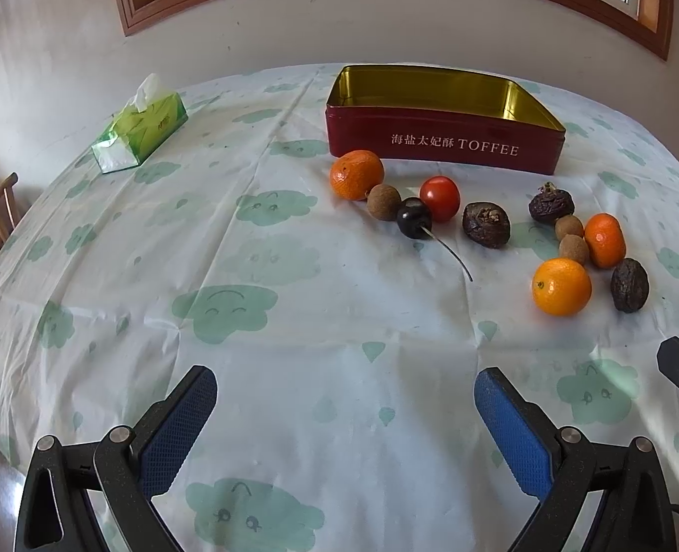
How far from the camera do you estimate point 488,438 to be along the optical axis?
0.119 m

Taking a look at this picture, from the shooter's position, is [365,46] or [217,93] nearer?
[217,93]

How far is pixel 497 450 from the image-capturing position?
0.115 m

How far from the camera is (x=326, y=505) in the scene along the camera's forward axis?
10.9cm

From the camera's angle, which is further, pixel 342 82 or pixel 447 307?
pixel 342 82

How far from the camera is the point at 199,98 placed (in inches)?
18.93

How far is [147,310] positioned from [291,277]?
0.348 ft

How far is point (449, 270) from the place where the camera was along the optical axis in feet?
0.602

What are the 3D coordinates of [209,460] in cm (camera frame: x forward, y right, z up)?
(12.4, -6.5, -9.2)

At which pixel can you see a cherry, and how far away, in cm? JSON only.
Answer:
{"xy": [413, 218], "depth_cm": 18.8}

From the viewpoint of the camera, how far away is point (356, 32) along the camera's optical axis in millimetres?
544

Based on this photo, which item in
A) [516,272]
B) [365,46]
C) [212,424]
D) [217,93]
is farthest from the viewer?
[365,46]

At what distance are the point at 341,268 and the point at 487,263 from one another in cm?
9.6

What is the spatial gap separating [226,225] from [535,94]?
1.876ft

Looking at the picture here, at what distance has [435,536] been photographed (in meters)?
0.094

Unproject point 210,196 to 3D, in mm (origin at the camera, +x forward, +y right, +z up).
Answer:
(257, -118, 73)

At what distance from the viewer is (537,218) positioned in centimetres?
19.5

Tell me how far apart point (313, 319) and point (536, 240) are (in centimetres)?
17.2
